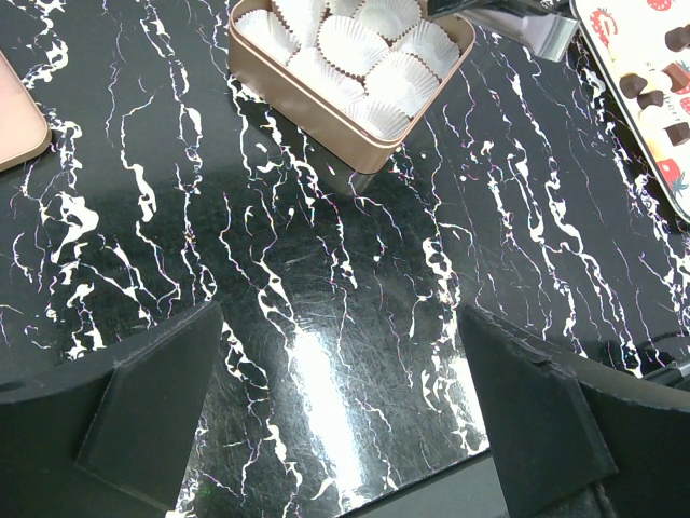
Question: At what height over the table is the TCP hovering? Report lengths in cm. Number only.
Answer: 21.9

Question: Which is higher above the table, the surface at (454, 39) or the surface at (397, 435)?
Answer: surface at (454, 39)

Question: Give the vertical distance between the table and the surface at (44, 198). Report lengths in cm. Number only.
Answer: 0.0

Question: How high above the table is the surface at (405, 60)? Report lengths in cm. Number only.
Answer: 3.3

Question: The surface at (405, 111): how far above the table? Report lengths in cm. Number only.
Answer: 3.4

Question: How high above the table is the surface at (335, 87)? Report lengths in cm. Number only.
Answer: 2.7

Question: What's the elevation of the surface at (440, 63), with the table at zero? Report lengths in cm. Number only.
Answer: 3.4

